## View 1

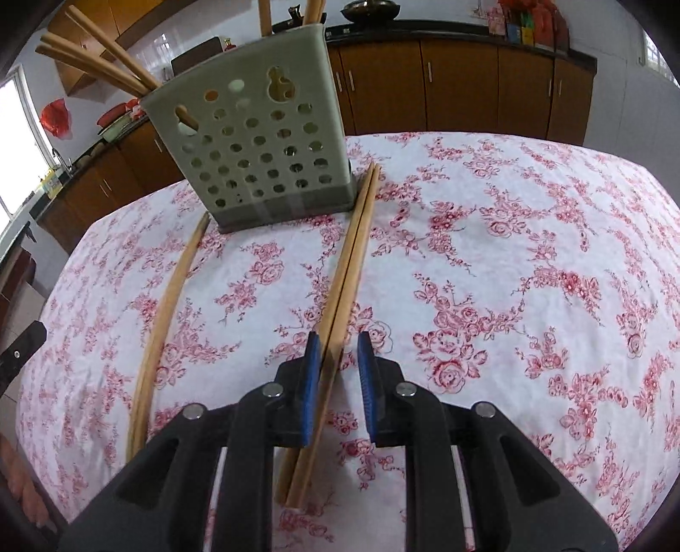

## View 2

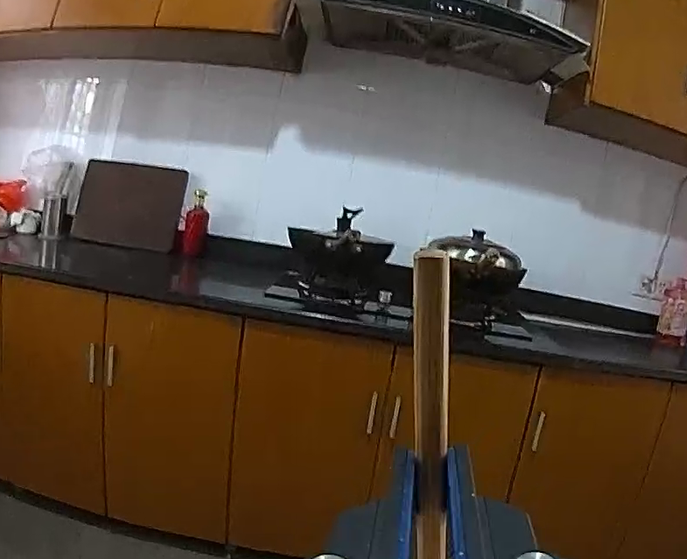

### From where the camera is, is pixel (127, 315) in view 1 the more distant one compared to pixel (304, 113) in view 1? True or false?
true

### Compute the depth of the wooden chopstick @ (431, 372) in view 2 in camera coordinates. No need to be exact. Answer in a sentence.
Relative to the camera, the wooden chopstick @ (431, 372) in view 2 sits at a depth of 109 mm.

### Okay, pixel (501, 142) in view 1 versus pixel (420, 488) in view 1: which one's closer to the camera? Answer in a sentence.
Between pixel (501, 142) in view 1 and pixel (420, 488) in view 1, the one more in the foreground is pixel (420, 488) in view 1.

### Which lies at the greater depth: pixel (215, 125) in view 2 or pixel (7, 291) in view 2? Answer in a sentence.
When pixel (215, 125) in view 2 and pixel (7, 291) in view 2 are compared by camera distance, the farther is pixel (215, 125) in view 2.

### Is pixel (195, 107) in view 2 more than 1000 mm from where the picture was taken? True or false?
true

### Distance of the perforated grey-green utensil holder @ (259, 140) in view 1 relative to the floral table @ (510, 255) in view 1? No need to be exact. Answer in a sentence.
The 3D distance between the floral table @ (510, 255) in view 1 and the perforated grey-green utensil holder @ (259, 140) in view 1 comes to 188 mm.

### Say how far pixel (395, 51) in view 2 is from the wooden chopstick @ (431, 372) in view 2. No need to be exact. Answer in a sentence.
Between pixel (395, 51) in view 2 and the wooden chopstick @ (431, 372) in view 2, the distance is 1846 mm.

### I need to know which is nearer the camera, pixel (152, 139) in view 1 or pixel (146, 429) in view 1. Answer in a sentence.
Weighing pixel (152, 139) in view 1 against pixel (146, 429) in view 1 for camera distance, the nearer is pixel (146, 429) in view 1.

